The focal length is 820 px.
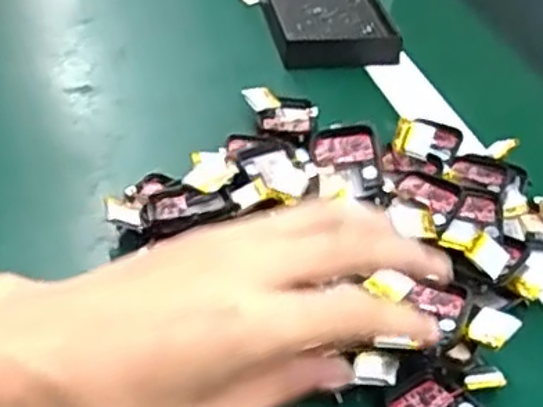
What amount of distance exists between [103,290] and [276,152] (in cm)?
20.9

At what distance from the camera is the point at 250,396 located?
0.290 meters

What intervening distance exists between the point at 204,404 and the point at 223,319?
3.6 cm

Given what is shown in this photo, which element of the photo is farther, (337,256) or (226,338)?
(337,256)

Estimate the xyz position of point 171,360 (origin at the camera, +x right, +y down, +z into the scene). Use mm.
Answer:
(-33, 52, 270)

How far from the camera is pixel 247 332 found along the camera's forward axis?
10.49 inches

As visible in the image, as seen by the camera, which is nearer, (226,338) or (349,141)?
(226,338)

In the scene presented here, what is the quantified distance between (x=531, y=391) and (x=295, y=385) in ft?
0.453

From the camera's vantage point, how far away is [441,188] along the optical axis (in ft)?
1.407

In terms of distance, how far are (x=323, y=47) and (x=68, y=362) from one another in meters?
0.380

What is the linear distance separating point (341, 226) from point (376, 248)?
1.6cm

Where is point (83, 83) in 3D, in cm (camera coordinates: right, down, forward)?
(-12.9, -8.3, 57.0)

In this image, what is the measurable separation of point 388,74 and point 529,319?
26.5 centimetres

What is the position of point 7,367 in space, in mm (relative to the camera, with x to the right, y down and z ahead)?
(-89, 55, 276)

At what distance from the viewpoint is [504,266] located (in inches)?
16.04

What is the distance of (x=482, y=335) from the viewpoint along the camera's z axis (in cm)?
36.4

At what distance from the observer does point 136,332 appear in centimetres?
27.1

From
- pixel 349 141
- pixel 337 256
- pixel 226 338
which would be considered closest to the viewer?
pixel 226 338

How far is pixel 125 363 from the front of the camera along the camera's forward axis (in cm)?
27.2

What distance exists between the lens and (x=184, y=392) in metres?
0.277

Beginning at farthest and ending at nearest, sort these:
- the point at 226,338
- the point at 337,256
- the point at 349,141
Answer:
the point at 349,141 > the point at 337,256 > the point at 226,338

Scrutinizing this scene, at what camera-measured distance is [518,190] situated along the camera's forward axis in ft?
1.596
